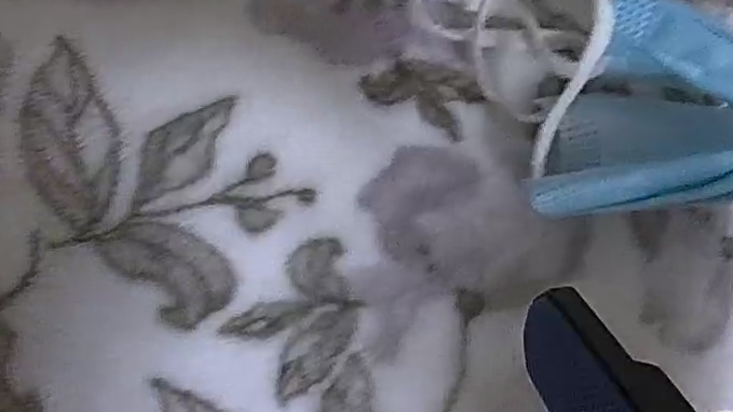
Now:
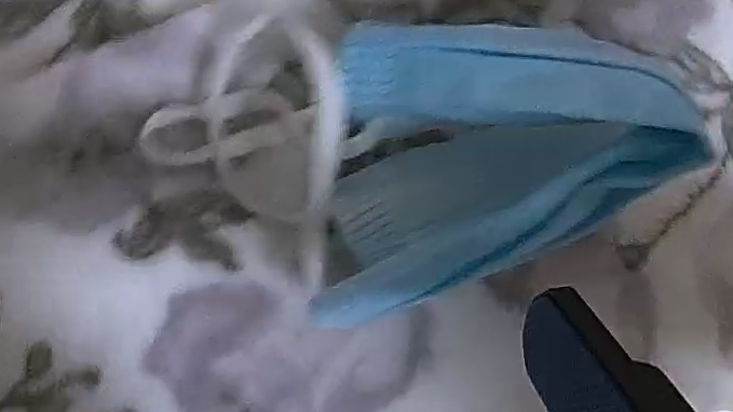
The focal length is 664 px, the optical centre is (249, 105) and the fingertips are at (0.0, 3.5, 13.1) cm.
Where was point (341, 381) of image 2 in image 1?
[514, 264]
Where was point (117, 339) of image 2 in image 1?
[340, 168]
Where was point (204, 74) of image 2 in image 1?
out of view
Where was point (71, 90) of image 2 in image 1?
out of view
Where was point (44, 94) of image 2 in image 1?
out of view
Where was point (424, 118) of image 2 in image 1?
[662, 67]
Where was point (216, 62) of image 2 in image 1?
out of view
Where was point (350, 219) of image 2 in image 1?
[569, 128]
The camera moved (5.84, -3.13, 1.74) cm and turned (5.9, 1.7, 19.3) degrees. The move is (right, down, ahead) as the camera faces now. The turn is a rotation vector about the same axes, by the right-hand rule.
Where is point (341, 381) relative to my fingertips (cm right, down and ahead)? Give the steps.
Match in image 1: (514, 264)
Lens distortion: too large to triangulate
Estimated depth ≈ 14.9 cm
Right of the camera ≈ 2.2 cm
Down from the camera ≈ 6.6 cm
From the fingertips = (right, down, depth) − fingertips = (2.2, 6.6, 14.9) − (0.0, 3.5, 13.1) = (2.2, 3.1, 1.8) cm
If I closed now, would that point be between the fingertips? no
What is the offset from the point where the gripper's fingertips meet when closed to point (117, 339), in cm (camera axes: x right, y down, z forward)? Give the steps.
Match in image 1: (340, 168)
Lens distortion: large, but it mostly cancels out here
Corrected for the turn = (340, 168) rotated by (-5.9, -1.7, -19.3) degrees = (349, 205)
Parallax in x = 349 − 117 = 232 px
Pixels from centre = 349 − 249 = 100 px
Depth = (focal length × move right − pixels from centre × move ahead) ÷ parallax = (664 × 5.84 − 100 × 1.74) ÷ 232 = (3877.76 − 174) ÷ 232 = 3703.76 ÷ 232 = 16.0 cm
Right of the camera ≈ -3.4 cm
Down from the camera ≈ 6.0 cm
From the fingertips = (right, down, depth) − fingertips = (-3.4, 6.0, 16.0) − (0.0, 3.5, 13.1) = (-3.4, 2.5, 2.9) cm
If I closed now, would that point be between the fingertips? no
